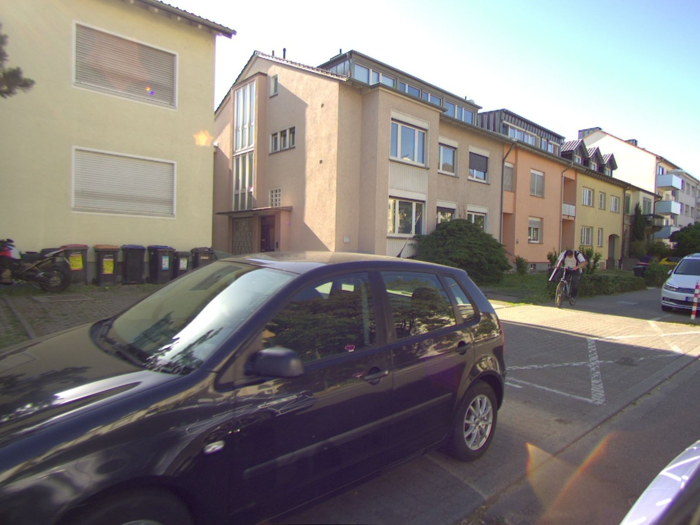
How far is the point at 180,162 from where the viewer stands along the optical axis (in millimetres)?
12917

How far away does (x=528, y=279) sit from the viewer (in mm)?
20542

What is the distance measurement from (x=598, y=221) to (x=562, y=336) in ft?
110

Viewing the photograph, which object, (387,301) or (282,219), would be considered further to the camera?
(282,219)

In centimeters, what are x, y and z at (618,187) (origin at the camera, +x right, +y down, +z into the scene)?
(2381, -639, 3993)

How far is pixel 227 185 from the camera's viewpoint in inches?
949

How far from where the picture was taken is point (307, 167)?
18668mm

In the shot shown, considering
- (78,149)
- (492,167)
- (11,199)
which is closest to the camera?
(11,199)

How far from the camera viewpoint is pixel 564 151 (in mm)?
33591

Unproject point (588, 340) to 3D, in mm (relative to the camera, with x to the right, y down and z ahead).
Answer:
(4230, 1330, 8011)

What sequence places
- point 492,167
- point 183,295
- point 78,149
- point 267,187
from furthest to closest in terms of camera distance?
1. point 492,167
2. point 267,187
3. point 78,149
4. point 183,295

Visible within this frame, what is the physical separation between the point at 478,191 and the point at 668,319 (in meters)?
14.4

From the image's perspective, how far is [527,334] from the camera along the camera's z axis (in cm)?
810

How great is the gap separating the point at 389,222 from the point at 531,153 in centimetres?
1252

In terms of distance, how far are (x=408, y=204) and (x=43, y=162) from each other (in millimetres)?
14919

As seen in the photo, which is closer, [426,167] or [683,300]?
[683,300]

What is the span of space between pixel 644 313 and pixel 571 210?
23.5 m

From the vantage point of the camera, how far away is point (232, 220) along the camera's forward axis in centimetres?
2270

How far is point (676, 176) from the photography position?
48.5 metres

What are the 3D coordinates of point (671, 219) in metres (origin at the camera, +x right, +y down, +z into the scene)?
(38.31, -4.92, 54.12)

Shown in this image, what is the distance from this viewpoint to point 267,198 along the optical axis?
20971mm

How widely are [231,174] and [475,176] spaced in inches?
526

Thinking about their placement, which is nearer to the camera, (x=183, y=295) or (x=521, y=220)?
(x=183, y=295)
